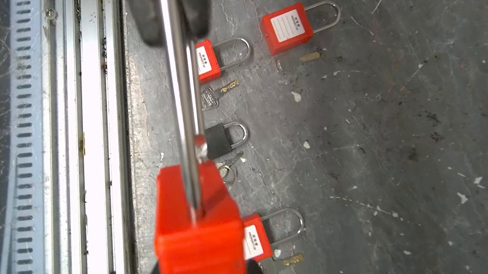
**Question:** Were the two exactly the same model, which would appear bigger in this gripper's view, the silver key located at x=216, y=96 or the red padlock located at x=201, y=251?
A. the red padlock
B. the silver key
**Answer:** A.

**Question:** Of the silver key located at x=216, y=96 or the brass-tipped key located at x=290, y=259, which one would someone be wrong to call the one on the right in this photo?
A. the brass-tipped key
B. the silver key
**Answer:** B.

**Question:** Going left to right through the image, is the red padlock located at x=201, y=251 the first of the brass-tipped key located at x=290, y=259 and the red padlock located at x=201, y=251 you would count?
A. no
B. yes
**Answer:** B.

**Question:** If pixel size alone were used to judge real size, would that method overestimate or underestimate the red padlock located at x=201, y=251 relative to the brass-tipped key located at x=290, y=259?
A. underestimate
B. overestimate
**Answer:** B.

